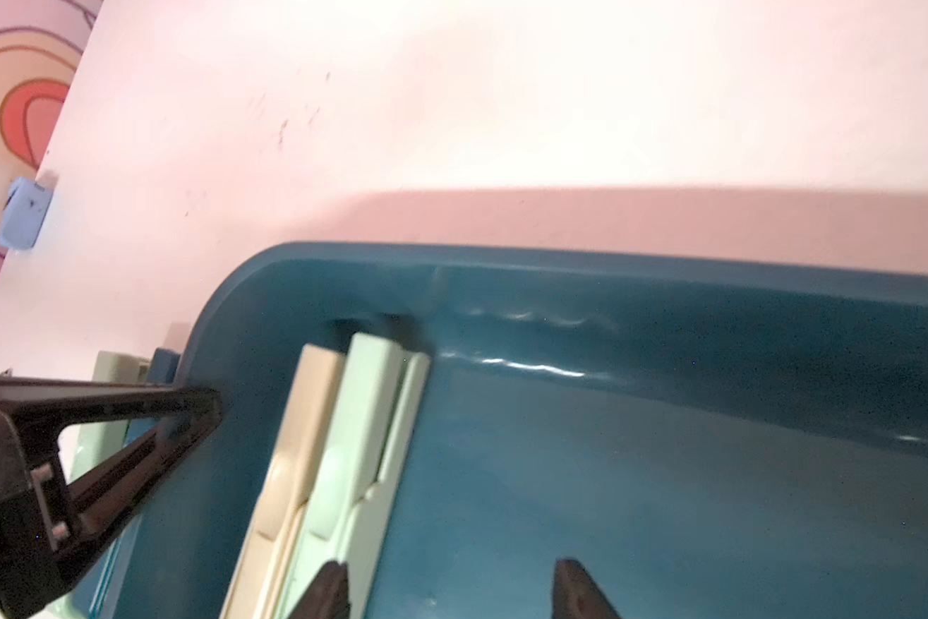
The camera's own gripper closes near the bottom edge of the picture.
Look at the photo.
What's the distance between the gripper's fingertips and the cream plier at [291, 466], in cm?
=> Around 13.7 cm
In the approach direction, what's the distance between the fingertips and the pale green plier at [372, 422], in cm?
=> Around 10.1 cm
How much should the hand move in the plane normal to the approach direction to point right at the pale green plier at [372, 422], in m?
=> 0.035 m to the left, then 0.041 m down
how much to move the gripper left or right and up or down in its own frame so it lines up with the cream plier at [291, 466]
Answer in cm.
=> 7.2 cm to the left, then 6.2 cm down
